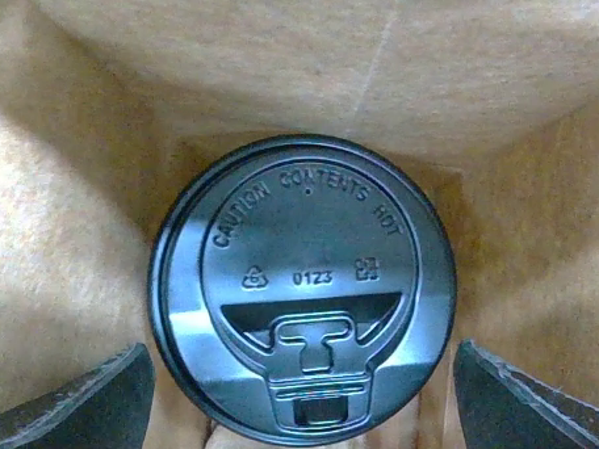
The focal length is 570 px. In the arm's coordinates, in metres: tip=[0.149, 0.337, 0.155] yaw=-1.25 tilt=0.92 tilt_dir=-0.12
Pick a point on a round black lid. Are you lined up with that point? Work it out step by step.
Round black lid: pixel (301, 271)
Where the gripper would land if lowered straight down: (298, 355)
Error right in the image ~ 0.002 m
Error up in the image ~ 0.022 m
Image right, in the arm's axes = (cos(yaw), sin(yaw)) = (cos(-1.25), sin(-1.25)) = (0.315, -0.949)
Image up, in the arm's axes = (-sin(yaw), cos(yaw)) = (0.949, 0.315)
Move = error right * image right + error up * image up = 0.002 * (0.315, -0.949) + 0.022 * (0.949, 0.315) = (0.022, 0.005) m
Goal = tip + move = (0.149, 0.337) + (0.022, 0.005) = (0.171, 0.342) m
Distance to move = sqrt(0.022**2 + 0.005**2) = 0.023 m
Lined up (within 0.02 m)? 0.023 >= 0.02, so no
